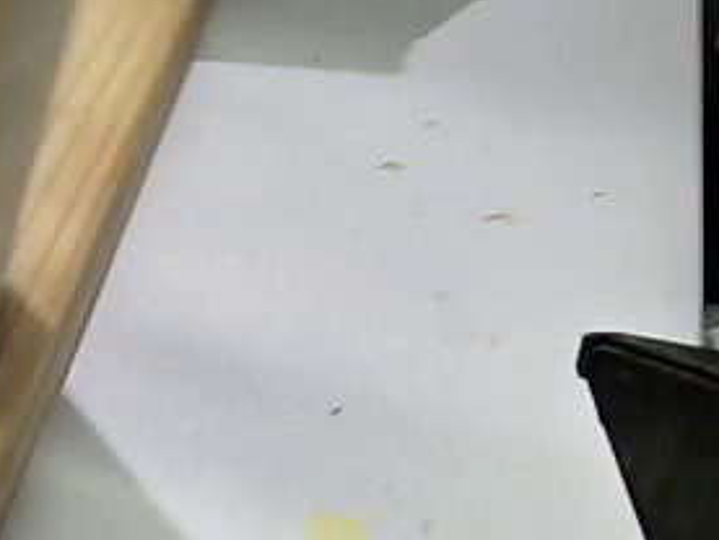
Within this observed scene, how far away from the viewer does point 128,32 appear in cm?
23.7

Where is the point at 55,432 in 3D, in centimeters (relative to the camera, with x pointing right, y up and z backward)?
(-7.1, -3.8, -17.4)

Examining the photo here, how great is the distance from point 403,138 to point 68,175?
0.111 meters

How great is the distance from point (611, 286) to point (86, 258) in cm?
15.7

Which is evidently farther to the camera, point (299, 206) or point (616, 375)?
point (299, 206)

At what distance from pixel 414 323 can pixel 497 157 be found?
76mm

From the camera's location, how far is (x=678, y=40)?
338 millimetres

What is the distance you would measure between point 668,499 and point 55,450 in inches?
5.34

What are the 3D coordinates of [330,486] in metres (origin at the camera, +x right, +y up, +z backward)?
(-0.007, -0.053, -0.188)

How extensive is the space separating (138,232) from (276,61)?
88 millimetres

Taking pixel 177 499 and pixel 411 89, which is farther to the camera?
pixel 411 89

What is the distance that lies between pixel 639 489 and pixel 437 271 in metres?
0.150

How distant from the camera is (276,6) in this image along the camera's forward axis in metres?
0.287

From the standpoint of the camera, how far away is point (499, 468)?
0.206 meters

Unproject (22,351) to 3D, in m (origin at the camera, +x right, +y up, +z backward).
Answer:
(-0.078, -0.019, -0.173)

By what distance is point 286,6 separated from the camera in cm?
28.8

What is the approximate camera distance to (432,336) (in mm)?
223

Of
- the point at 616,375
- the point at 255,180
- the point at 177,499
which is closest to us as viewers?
the point at 616,375

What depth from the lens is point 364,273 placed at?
0.750 feet

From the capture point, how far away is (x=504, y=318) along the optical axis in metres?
0.234

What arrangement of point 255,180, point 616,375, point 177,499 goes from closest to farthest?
point 616,375
point 177,499
point 255,180

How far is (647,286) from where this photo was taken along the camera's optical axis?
25.7cm

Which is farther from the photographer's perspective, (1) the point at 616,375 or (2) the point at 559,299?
(2) the point at 559,299
